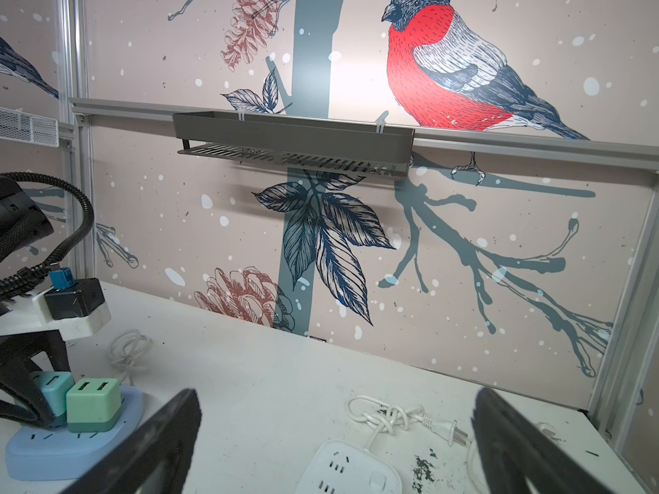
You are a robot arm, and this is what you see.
As seen in the photo, which lies farther from the camera: the surface at [98, 241] or the surface at [169, 411]? the surface at [98, 241]
Please report the distance between the lens and the surface at [45, 66]. 0.641 m
Estimate how far from the lens the surface at [536, 287] is. 0.505 m
So how far away from us is the surface at [65, 96] in this picture? 0.671 m
Camera distance of the surface at [440, 436]? 0.396 m
How much distance separates the camera from the surface at [562, 78]? 0.446 m
Between the surface at [440, 436] and the surface at [45, 66], how far is it? 1.054 m
